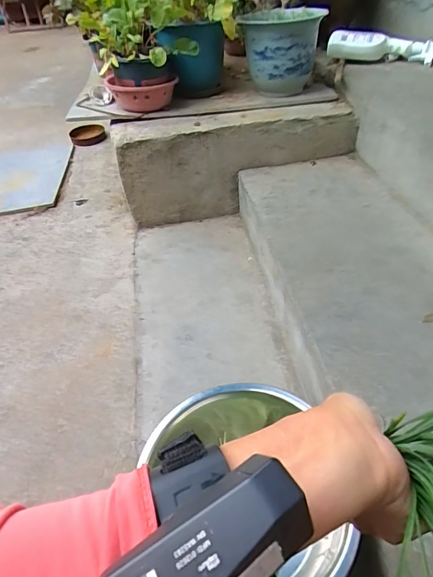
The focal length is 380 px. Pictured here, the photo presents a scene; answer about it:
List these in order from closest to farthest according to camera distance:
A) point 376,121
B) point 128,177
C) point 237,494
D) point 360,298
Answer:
point 237,494
point 360,298
point 376,121
point 128,177

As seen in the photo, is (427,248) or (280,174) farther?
(280,174)

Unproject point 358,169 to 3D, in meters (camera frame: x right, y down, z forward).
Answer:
(0.355, -0.297, 0.952)

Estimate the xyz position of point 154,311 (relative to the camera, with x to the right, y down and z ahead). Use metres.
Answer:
(-0.138, 0.051, 0.854)

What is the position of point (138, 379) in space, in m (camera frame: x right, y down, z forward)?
(-0.152, 0.177, 0.754)

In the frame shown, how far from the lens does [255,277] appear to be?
90.6 centimetres

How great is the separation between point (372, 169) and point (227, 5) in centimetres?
51.2

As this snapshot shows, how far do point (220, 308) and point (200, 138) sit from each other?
425mm

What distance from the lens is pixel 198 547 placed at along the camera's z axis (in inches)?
4.89

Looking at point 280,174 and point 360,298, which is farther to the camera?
point 280,174

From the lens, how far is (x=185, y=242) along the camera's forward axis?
1030 millimetres

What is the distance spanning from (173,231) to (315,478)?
94.6 centimetres

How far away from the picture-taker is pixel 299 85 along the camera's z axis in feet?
3.258

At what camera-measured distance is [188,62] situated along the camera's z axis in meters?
0.915

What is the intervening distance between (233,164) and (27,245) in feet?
2.024

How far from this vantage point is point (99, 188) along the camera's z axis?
50.28 inches

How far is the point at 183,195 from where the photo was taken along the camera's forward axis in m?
1.028

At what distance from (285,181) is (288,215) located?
0.476 ft

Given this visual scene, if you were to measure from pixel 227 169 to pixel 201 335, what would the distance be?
462 mm

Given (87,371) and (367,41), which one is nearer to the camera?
(87,371)

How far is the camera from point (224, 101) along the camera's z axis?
103.9 centimetres

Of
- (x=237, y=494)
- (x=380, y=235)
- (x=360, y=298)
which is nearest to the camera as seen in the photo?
(x=237, y=494)

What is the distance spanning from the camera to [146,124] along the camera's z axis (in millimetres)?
961
